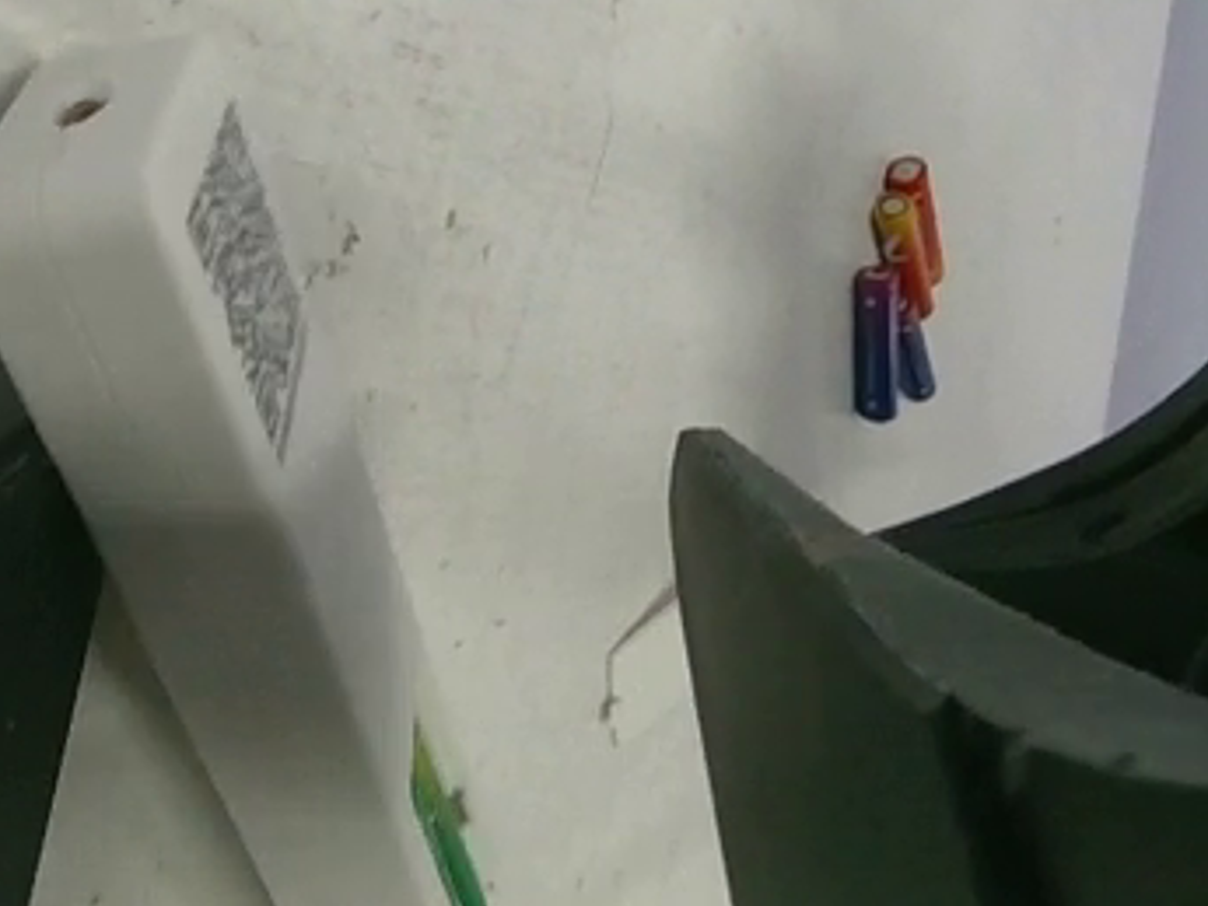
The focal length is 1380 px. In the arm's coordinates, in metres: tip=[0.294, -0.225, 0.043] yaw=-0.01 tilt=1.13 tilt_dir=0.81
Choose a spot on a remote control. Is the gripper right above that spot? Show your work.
Remote control: pixel (211, 487)
Spot straight below the gripper: (341, 441)
Error right in the image ≈ -0.025 m
Error up in the image ≈ 0.002 m
Image right, in the arm's axes = (cos(yaw), sin(yaw)) = (cos(-0.01), sin(-0.01)) = (1.000, -0.010)
Image up, in the arm's axes = (-sin(yaw), cos(yaw)) = (0.010, 1.000)
Move = error right × image right + error up × image up = -0.025 × (1.000, -0.010) + 0.002 × (0.010, 1.000) = (-0.025, 0.002) m
New position = tip + move = (0.294, -0.225) + (-0.025, 0.002) = (0.269, -0.223) m
Length of the move = √((-0.025)² + 0.002²) = 0.025 m
Lined up (within 0.02 m)? 0.025 ≥ 0.02, so no
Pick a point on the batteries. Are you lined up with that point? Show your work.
Batteries: pixel (442, 813)
Spot straight below the gripper: (341, 441)
Error right in the image ≈ 0.021 m
Error up in the image ≈ -0.055 m
Image right, in the arm's axes = (cos(yaw), sin(yaw)) = (cos(-0.01), sin(-0.01)) = (1.000, -0.010)
Image up, in the arm's axes = (-sin(yaw), cos(yaw)) = (0.010, 1.000)
Move = error right × image right + error up × image up = 0.021 × (1.000, -0.010) + (-0.055) × (0.010, 1.000) = (0.020, -0.055) m
New position = tip + move = (0.294, -0.225) + (0.020, -0.055) = (0.314, -0.280) m
Length of the move = √(0.020² + (-0.055)²) = 0.059 m
Lined up (within 0.02 m)? 0.059 ≥ 0.02, so no
